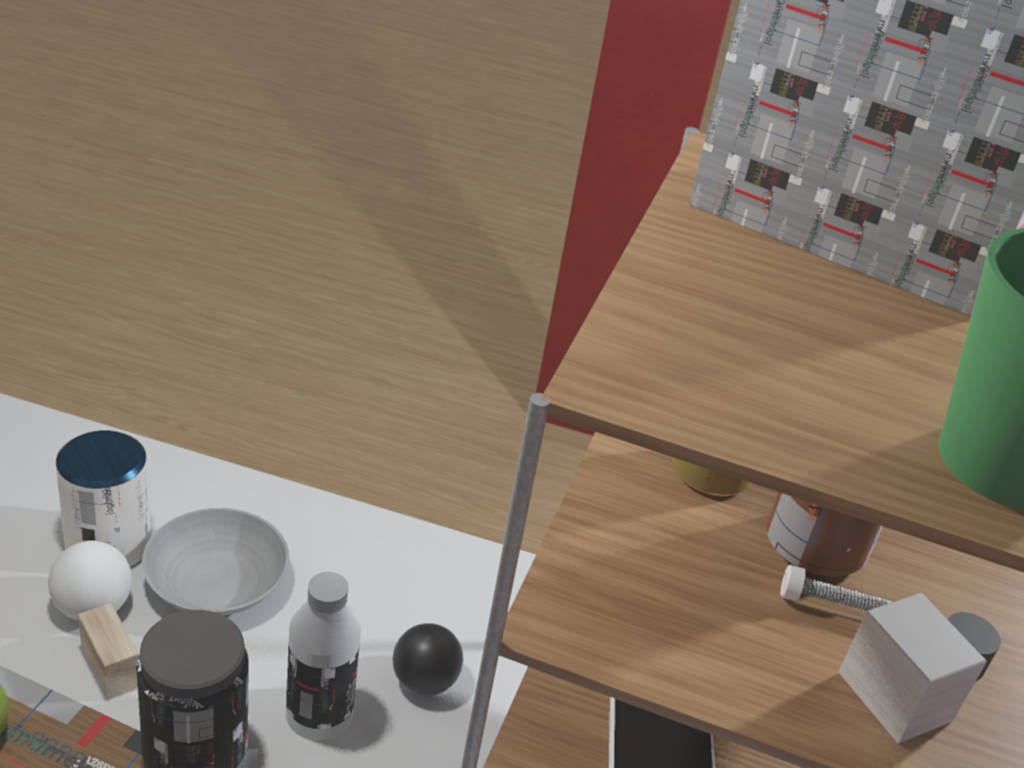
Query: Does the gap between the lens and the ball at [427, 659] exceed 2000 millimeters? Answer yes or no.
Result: no
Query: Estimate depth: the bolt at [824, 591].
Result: 707 millimeters
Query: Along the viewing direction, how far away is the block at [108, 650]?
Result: 984 millimeters
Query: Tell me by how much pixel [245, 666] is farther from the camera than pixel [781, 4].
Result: 274 millimeters
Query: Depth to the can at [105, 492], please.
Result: 1038 millimeters
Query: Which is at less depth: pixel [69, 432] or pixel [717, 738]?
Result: pixel [717, 738]
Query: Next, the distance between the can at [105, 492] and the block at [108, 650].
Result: 133 millimeters
